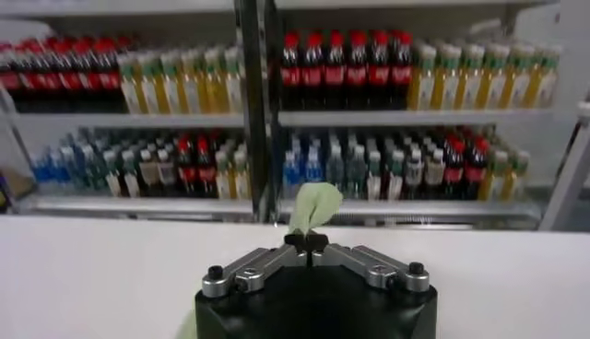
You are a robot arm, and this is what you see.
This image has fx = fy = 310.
- Which is further into the scene, the point at (276,33) or the point at (85,246)?
- I think the point at (276,33).
- please estimate depth for the point at (96,267)
Round it.
- Around 30 cm.
- For this image, determine the depth of the point at (27,67). Round it.
- Approximately 104 cm.
- Next, the distance between the point at (458,78) and the point at (27,67). Round it.
- Somewhere around 143 cm.
